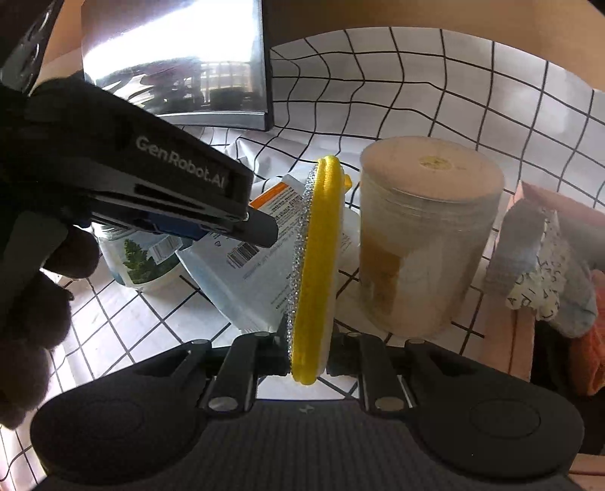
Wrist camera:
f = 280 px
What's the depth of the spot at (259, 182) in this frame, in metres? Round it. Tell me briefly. The camera is separated from the spot at (259, 182) by 0.30 metres.
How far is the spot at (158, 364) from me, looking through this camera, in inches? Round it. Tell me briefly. Measured from the camera, the spot at (158, 364) is 3 inches away.
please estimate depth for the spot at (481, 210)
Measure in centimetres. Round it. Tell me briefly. Measured from the camera, the spot at (481, 210) is 10 centimetres away.
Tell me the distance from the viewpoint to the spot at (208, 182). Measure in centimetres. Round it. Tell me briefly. From the lens, the spot at (208, 182) is about 9 centimetres away.
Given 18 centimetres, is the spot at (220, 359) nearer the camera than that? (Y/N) Y
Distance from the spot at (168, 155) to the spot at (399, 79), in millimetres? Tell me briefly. The Euclidean distance from the spot at (399, 79) to the spot at (168, 155) measures 259 millimetres.
